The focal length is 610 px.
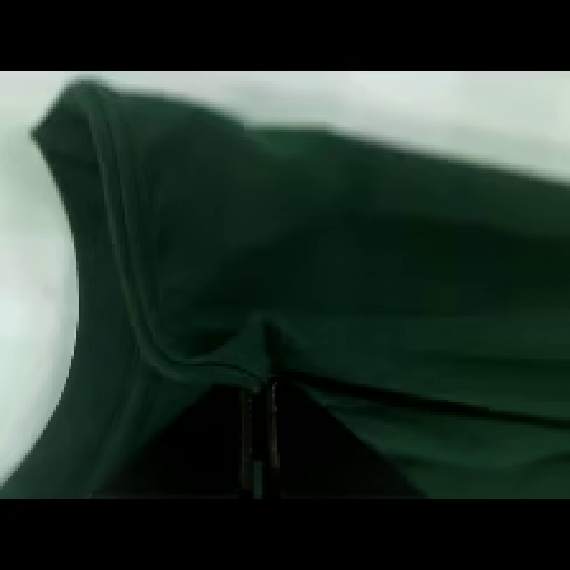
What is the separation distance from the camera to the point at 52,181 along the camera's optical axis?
7.75 inches

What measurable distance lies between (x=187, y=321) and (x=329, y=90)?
9.2 centimetres

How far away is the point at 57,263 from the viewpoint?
0.203 meters

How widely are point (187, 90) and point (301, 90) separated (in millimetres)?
38

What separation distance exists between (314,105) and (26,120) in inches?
3.67

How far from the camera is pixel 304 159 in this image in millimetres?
198

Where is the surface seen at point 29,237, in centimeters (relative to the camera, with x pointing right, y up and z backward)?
(-7.7, 1.9, -20.0)

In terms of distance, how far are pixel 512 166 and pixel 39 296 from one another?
0.172 metres

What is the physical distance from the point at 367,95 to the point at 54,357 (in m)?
0.141

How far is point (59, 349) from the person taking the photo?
0.210 meters

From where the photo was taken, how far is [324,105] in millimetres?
208

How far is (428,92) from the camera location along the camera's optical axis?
0.700 ft

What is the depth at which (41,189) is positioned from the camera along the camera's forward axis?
0.647 ft

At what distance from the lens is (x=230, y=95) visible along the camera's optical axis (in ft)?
0.655

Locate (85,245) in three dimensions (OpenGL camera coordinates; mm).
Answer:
(-59, 16, -200)

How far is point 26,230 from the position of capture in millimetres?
200

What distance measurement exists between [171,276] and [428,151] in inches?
3.92

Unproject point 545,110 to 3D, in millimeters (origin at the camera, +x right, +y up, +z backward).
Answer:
(101, 67, -220)
